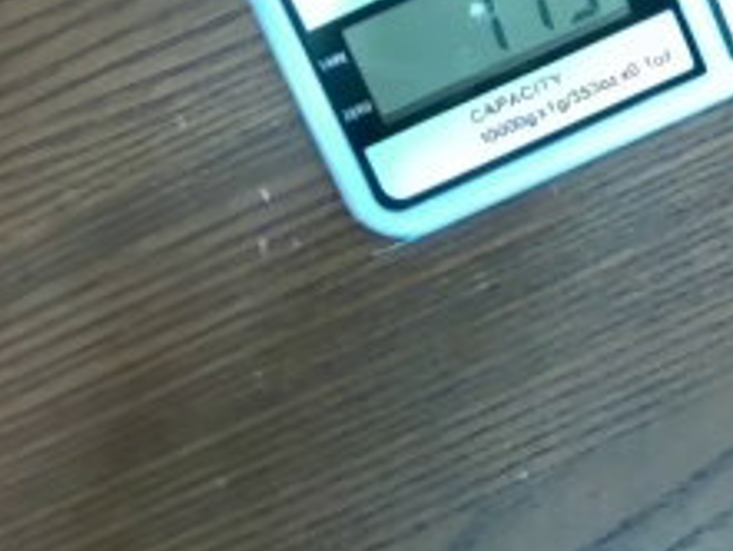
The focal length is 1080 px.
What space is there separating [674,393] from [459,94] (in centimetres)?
7.9

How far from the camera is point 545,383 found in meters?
0.23

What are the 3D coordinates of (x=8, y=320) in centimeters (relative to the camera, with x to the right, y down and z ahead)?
(-7.4, 0.9, 23.5)

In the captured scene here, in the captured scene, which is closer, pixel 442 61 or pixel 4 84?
pixel 442 61

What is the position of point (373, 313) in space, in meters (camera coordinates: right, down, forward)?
(0.002, 0.007, 0.229)

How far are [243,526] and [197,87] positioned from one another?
3.66 inches

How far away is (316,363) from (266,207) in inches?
1.35

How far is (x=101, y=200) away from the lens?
229 mm

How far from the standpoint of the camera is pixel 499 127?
0.20m

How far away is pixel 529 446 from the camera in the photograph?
231 millimetres

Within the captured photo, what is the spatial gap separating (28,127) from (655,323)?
0.14 meters

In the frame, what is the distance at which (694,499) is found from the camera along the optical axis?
0.23 m

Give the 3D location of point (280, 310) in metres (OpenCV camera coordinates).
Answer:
(-0.017, 0.007, 0.230)

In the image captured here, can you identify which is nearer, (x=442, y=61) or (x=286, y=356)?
(x=442, y=61)

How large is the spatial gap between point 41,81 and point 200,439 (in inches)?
3.22

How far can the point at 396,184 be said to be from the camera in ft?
0.68

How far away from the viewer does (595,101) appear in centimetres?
20.3

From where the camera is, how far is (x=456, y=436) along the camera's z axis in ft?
0.76

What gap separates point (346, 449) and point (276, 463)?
15 mm

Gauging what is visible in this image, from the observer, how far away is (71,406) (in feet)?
0.78
